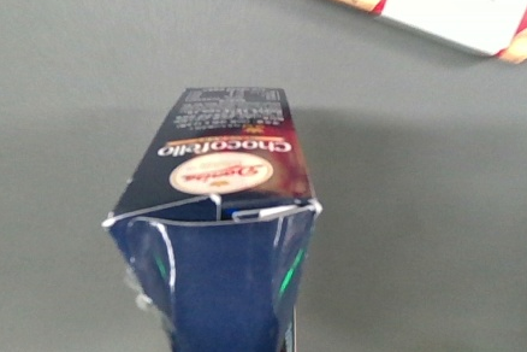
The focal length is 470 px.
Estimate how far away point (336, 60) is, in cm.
25.8
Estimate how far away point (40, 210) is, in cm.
28.6
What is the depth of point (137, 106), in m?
0.266
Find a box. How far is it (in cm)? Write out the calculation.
Pixel: (211, 222)
Edges: (111, 214), (301, 266)
Size in the image = sqrt((301 - 111)^2 + (266 - 214)^2) = 197 px
Actual size ≈ 3.9 cm
Distance = focal length * actual size / size in the image = 470 * 3.9 / 197 = 9.3 cm
